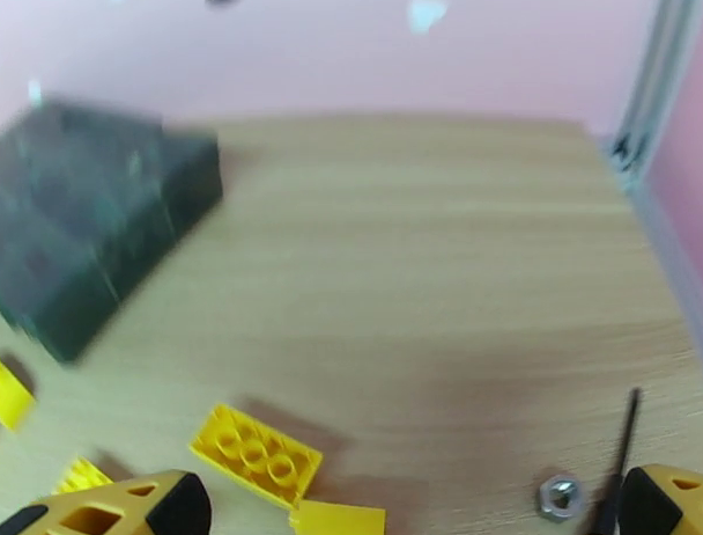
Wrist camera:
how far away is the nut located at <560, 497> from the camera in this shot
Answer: 214 mm.
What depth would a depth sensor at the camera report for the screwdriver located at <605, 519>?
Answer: 195 mm.
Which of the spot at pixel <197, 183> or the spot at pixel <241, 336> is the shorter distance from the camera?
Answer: The spot at pixel <241, 336>.
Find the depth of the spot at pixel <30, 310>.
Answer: 236 mm.
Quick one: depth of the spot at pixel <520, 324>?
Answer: 296 mm.
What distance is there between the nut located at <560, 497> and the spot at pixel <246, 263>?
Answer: 250 mm.
